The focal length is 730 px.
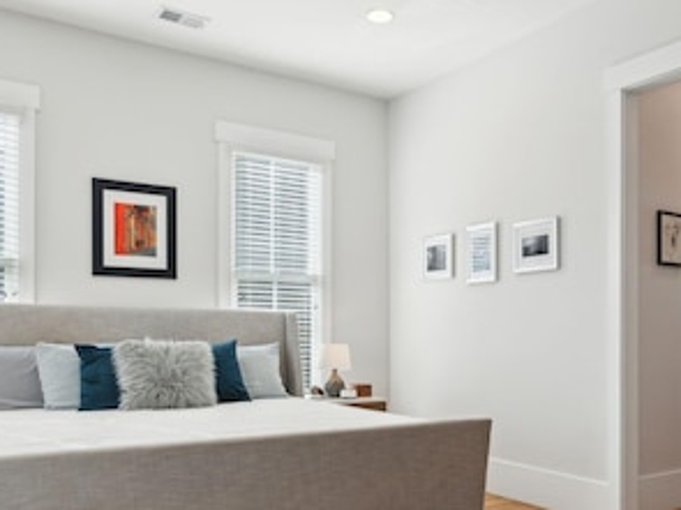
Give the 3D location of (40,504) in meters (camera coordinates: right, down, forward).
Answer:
(-0.92, 0.78, 2.37)

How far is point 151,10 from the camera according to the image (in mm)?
4633

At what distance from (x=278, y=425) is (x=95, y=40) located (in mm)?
2982

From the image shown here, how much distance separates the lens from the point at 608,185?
3963 mm

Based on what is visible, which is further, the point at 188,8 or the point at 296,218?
the point at 296,218

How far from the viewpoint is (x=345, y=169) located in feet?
19.0

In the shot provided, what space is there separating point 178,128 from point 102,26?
0.72 meters

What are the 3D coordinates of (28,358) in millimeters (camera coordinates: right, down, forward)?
(-1687, 592, 4297)

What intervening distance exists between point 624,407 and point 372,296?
246cm

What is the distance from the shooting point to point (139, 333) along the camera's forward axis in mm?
4717

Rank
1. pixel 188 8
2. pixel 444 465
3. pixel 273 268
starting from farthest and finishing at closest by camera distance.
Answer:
pixel 273 268
pixel 188 8
pixel 444 465

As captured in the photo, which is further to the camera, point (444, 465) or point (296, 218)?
point (296, 218)

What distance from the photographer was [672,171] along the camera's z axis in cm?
434

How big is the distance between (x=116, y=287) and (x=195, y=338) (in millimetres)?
575

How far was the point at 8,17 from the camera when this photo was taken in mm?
4782

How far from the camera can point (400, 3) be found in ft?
14.2

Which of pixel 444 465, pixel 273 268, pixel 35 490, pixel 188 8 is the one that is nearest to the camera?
pixel 35 490

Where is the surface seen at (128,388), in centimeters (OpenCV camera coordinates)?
(-111, 73, 405)

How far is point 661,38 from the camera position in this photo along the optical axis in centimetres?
371

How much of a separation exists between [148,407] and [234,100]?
7.76ft

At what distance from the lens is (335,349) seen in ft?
16.7

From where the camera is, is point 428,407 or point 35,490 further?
point 428,407

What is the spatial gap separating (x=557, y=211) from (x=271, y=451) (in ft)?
8.05
